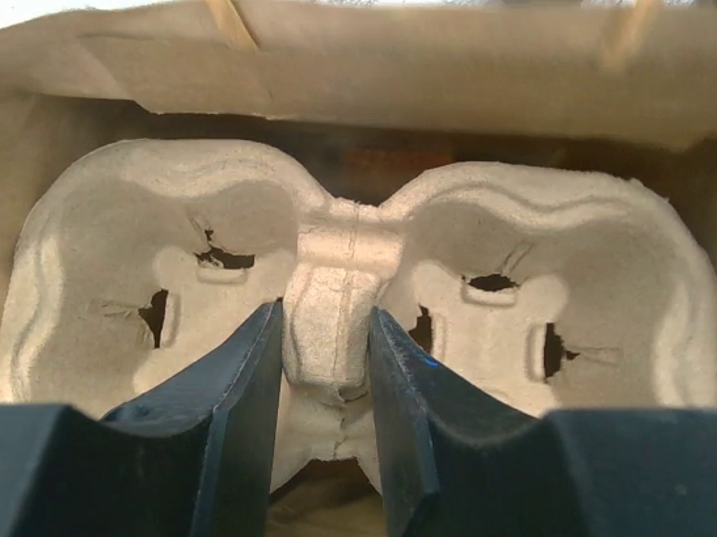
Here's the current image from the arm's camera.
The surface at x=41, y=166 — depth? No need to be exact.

0.15 m

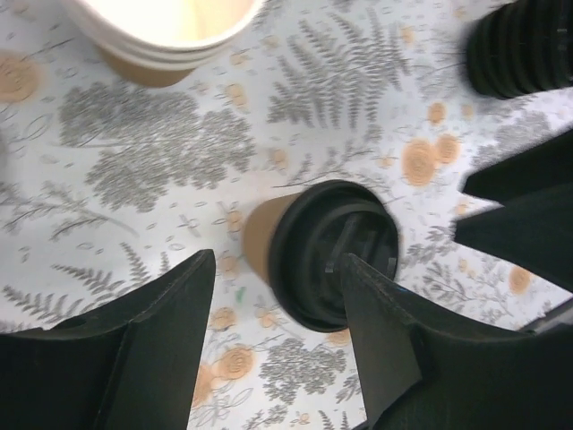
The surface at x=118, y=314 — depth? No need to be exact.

0.08 m

